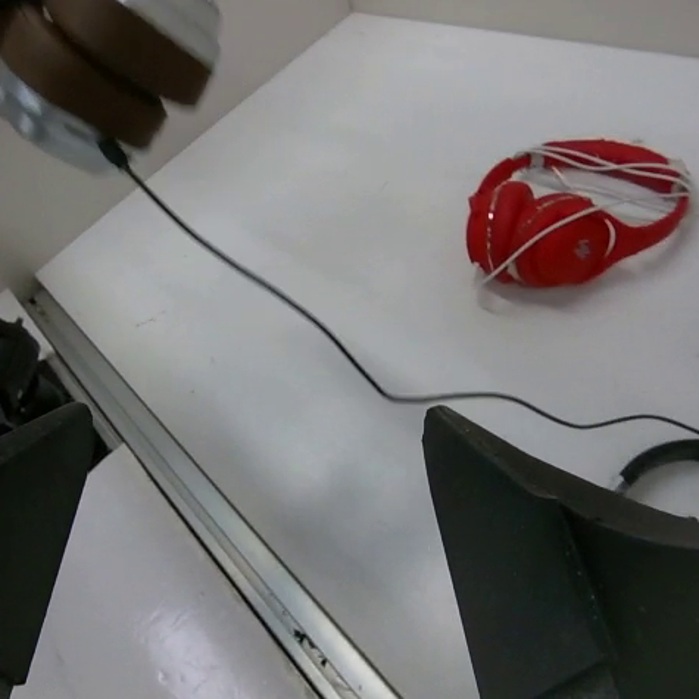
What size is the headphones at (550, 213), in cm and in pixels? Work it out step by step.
Real size ≈ 17.7 cm
Opposite edges: (470, 213), (685, 213)
Size in pixels = 685 - 470 = 215 px
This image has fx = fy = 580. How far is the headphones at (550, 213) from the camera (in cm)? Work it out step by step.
Depth = focal length * real size / size in pixels = 580 * 17.7 / 215 = 47.7 cm
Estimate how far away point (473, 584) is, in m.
0.111
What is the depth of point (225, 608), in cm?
45.6
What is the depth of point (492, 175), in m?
0.595
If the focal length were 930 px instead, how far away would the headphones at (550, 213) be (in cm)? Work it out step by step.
Depth = focal length * real size / size in pixels = 930 * 17.7 / 215 = 76.6 cm
